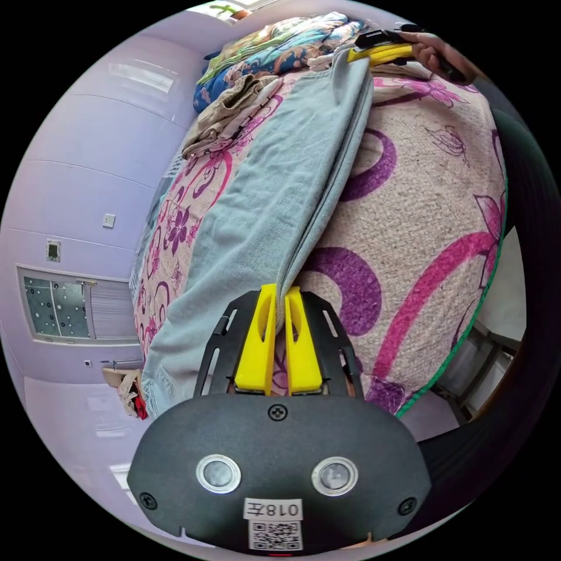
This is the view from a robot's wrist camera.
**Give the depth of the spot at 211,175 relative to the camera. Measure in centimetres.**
around 37.9 centimetres

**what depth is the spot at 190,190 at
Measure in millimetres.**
around 454 millimetres

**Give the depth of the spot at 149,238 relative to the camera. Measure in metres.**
around 0.790 metres

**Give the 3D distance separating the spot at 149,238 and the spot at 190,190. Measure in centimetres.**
around 60.8 centimetres

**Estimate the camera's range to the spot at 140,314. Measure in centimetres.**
around 72.3 centimetres

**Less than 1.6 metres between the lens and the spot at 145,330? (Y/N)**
Y

